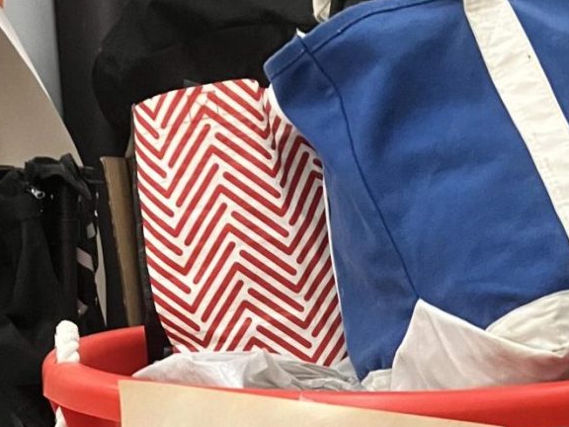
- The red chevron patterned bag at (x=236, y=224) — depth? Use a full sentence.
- The estimated depth of the red chevron patterned bag at (x=236, y=224) from the camera is 4.6 feet.
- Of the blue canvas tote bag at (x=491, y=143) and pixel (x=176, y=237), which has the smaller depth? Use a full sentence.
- For the blue canvas tote bag at (x=491, y=143) versus pixel (x=176, y=237), closer to the camera is the blue canvas tote bag at (x=491, y=143).
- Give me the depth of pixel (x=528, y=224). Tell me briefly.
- The image puts pixel (x=528, y=224) at a depth of 3.8 feet.
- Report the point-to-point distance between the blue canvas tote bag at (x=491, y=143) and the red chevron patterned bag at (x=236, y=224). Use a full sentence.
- The direct distance between the blue canvas tote bag at (x=491, y=143) and the red chevron patterned bag at (x=236, y=224) works out to 1.0 feet.
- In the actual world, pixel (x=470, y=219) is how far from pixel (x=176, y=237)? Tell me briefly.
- Straight-line distance, pixel (x=470, y=219) to pixel (x=176, y=237): 1.1 feet.
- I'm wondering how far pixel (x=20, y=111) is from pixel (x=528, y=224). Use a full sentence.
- The actual distance between pixel (x=528, y=224) and pixel (x=20, y=111) is close to 3.5 feet.
